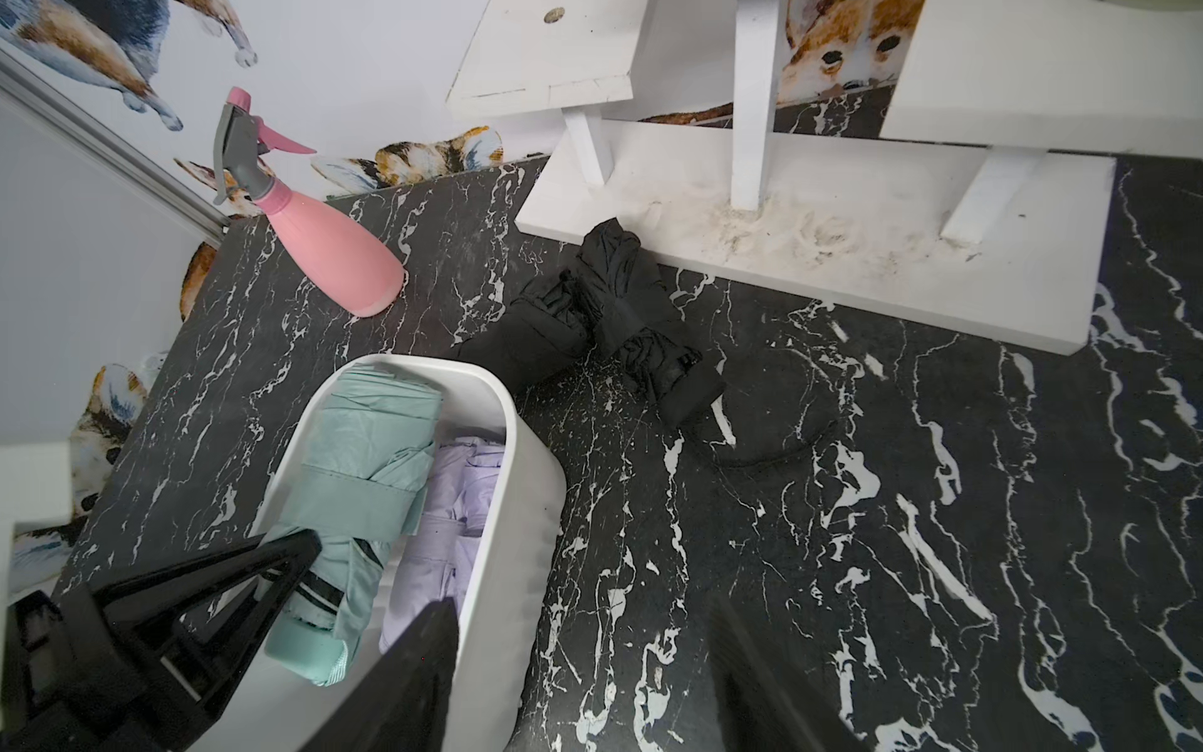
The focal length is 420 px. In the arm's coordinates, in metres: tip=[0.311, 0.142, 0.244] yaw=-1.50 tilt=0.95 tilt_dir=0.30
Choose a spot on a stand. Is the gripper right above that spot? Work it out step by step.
Stand: at (846, 261)
Where the gripper would land: (687, 607)
Gap right in the image ≈ 0.152 m
Gap up in the image ≈ 0.236 m
Image right, in the arm's axes = (cos(yaw), sin(yaw)) = (cos(-1.50), sin(-1.50)) = (0.071, -0.997)
Image up, in the arm's axes = (-sin(yaw), cos(yaw)) = (0.997, 0.071)
Move = gap right × image right + gap up × image up = 0.152 × (0.071, -0.997) + 0.236 × (0.997, 0.071) = (0.246, -0.135) m
New position = tip + move = (0.311, 0.142) + (0.246, -0.135) = (0.557, 0.007) m
Distance to move = √(0.246² + (-0.135)²) = 0.281 m
Lined up (within 0.02 m)? 0.281 ≥ 0.02, so no
